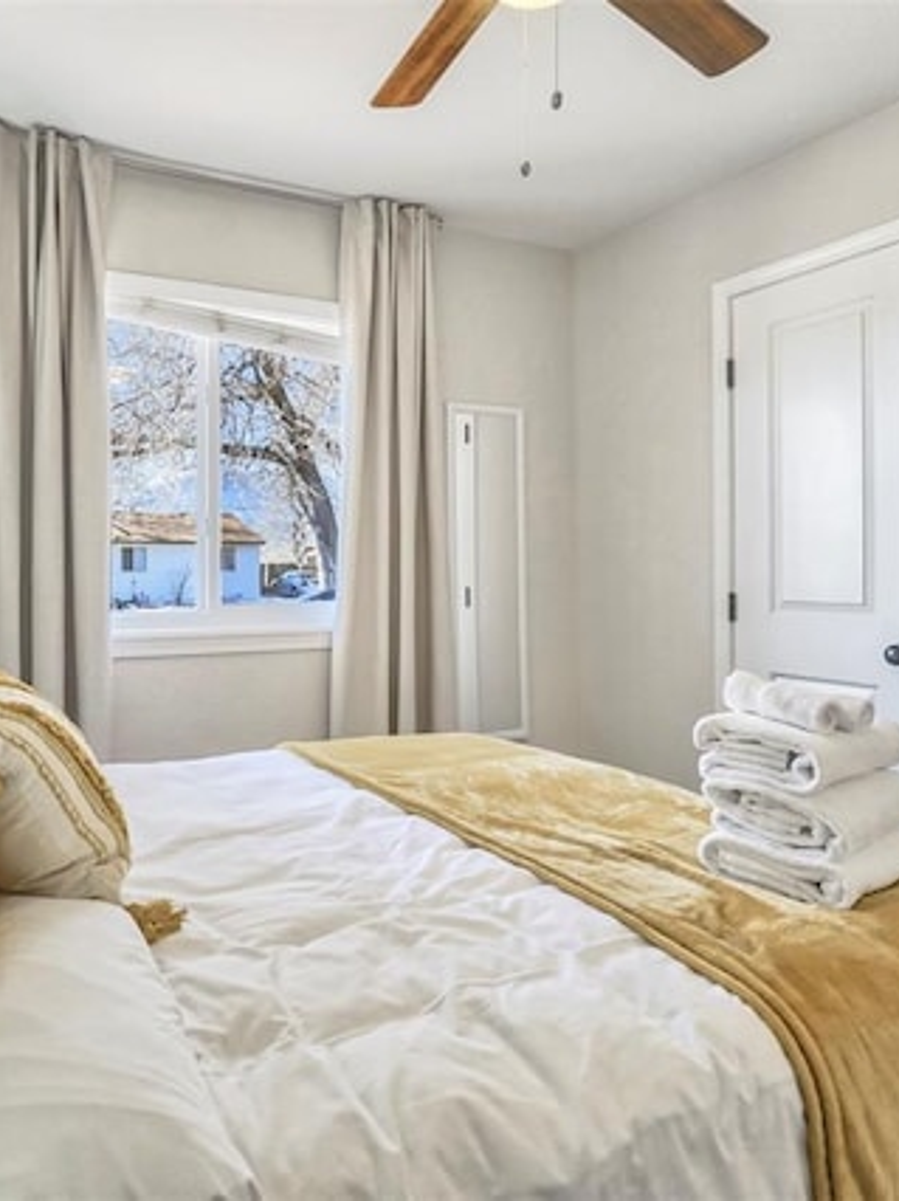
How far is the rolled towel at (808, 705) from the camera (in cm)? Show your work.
Endpoints: (722, 693), (876, 714)
Real size ≈ 23.4 cm
Size in the image = √((876 − 722)² + (714 − 693)²) = 155 px
Focal length ≈ 840 px
Distance = focal length × real size ÷ size in the image = 840 × 23.4 ÷ 155 = 126.8 cm
